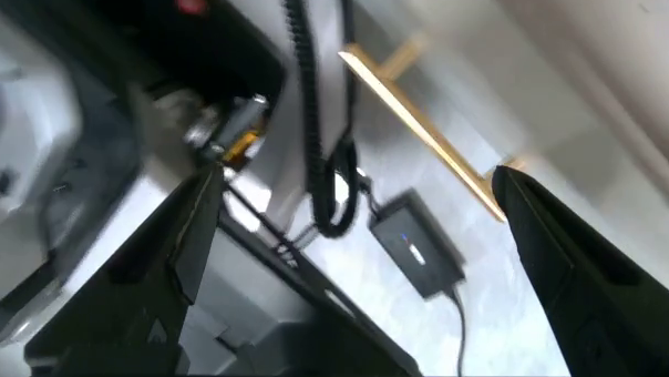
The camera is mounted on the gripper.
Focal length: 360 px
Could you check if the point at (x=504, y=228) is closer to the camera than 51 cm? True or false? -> false
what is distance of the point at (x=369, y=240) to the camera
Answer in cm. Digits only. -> 78.4
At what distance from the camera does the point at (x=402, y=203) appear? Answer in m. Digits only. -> 0.718
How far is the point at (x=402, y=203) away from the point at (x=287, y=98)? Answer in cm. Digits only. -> 38.2
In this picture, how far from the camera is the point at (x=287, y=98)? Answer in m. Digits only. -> 0.414
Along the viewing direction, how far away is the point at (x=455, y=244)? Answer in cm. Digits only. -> 74.7
